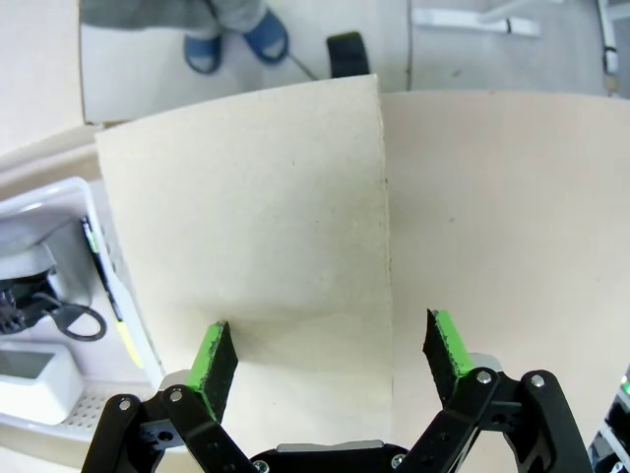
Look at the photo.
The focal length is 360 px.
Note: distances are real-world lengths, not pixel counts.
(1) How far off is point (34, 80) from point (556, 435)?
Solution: 0.236 m
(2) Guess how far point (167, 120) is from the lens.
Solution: 0.116 m
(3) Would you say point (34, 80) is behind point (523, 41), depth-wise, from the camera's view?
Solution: No
